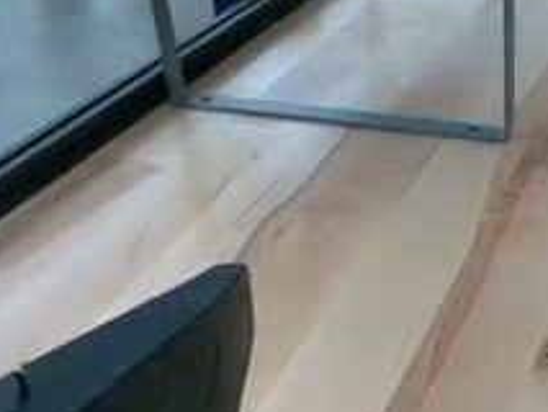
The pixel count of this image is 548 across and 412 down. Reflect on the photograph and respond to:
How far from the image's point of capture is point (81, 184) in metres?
0.576

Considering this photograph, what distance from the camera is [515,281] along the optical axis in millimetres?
424

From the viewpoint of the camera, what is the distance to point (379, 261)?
18.04 inches

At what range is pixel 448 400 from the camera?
0.373 meters

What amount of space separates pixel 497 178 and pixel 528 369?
154mm

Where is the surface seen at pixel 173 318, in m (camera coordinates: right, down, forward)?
(-0.010, 0.012, 0.093)

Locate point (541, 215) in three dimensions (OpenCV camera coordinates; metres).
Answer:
(0.153, 0.006, 0.462)

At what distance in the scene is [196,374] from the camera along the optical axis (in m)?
0.093

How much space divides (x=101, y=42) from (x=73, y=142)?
6.290 ft

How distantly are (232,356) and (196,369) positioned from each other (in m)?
0.011

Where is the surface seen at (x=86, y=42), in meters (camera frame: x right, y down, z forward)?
(-0.509, -0.461, 2.464)

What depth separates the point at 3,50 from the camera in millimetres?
2505

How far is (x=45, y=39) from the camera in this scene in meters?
2.524

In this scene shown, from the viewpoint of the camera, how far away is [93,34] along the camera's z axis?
2487 mm

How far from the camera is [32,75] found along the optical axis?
2351 mm

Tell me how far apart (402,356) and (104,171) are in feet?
0.886
